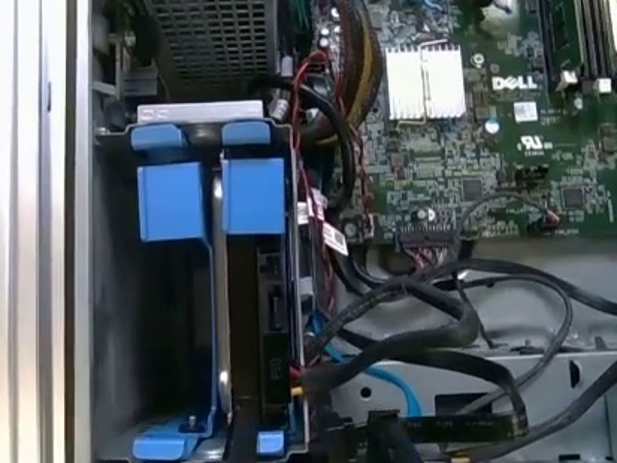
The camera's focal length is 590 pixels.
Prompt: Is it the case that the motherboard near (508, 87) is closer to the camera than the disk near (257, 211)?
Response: no

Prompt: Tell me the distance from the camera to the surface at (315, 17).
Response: 35.5 cm

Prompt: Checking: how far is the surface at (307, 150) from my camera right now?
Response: 30.8 cm

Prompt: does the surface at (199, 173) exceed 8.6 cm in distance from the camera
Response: yes

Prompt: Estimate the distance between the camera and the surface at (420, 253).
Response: 34.0 cm

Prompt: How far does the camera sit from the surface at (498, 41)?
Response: 36.9 cm

